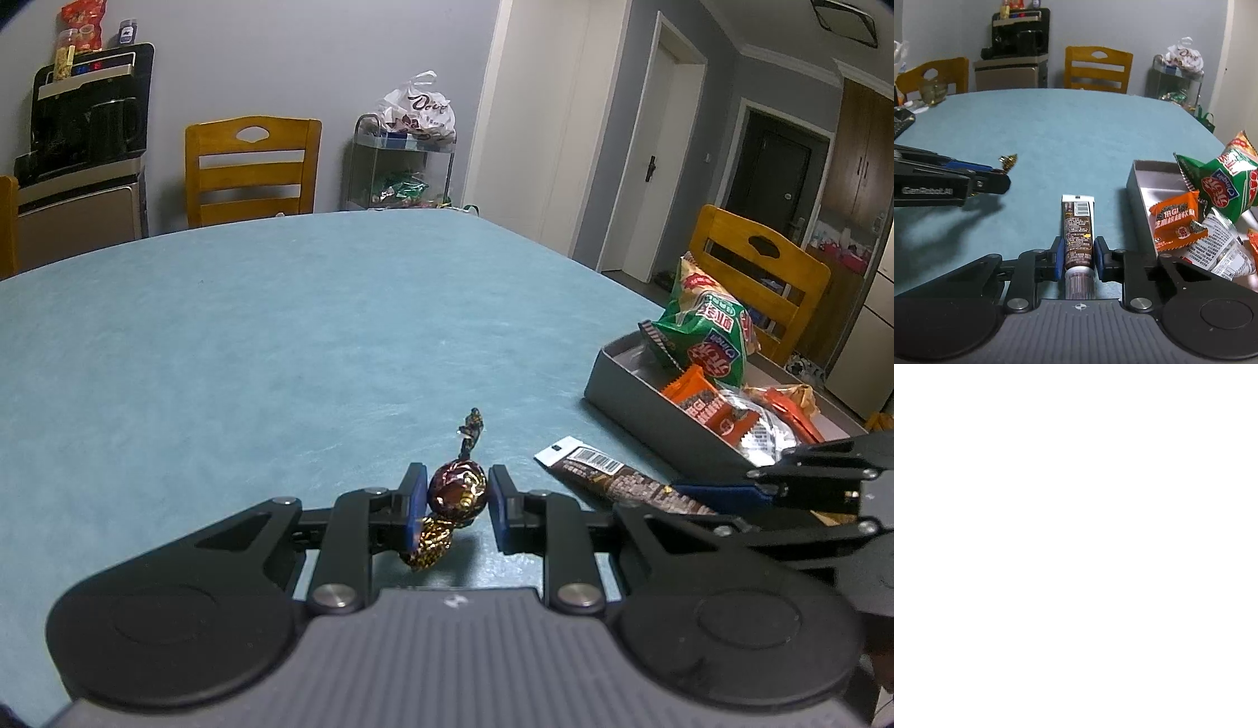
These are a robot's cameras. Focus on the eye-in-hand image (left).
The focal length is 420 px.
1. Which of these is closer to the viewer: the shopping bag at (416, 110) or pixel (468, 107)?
the shopping bag at (416, 110)
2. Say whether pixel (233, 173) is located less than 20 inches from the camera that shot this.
no
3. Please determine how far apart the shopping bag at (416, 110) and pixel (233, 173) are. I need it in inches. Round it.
24 inches
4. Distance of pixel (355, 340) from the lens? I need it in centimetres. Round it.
30 centimetres
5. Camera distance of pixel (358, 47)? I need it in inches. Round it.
43 inches
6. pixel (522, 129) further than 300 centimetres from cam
no
